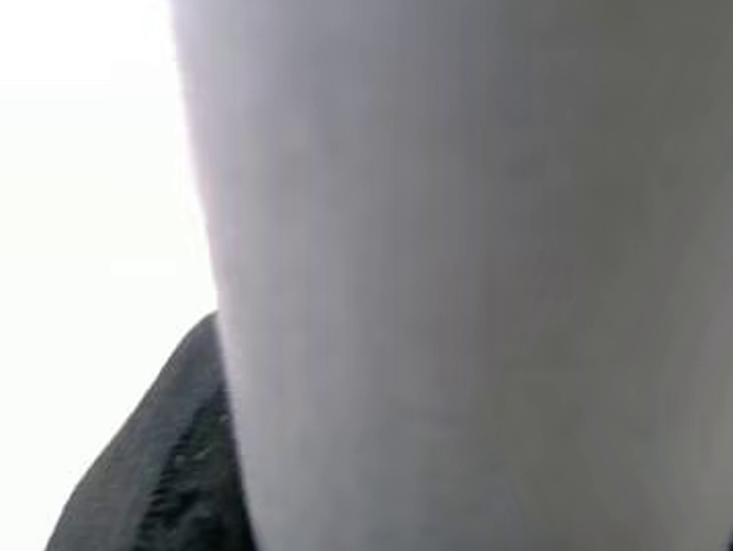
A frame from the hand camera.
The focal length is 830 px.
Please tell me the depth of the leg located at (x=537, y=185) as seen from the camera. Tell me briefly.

Somewhere near 45 mm.

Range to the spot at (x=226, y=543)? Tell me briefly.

Approximately 62 mm.

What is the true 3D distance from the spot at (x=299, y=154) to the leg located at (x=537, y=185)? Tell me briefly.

It comes to 14 mm.

